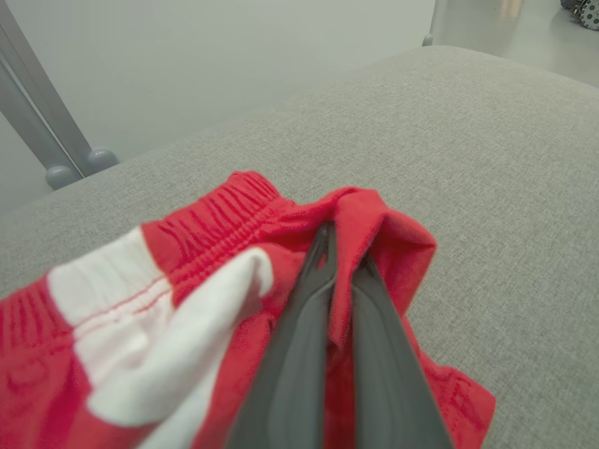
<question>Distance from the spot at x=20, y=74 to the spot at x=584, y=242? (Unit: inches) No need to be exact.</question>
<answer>26 in.</answer>
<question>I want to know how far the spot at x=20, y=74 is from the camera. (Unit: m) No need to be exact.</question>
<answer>0.42 m.</answer>
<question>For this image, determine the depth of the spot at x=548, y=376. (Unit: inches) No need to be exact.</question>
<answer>6 in.</answer>
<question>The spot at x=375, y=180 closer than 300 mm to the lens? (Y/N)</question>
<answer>Y.</answer>
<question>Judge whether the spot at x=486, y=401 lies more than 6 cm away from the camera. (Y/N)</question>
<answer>Y.</answer>
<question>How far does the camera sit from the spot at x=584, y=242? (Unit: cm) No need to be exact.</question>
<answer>19 cm.</answer>
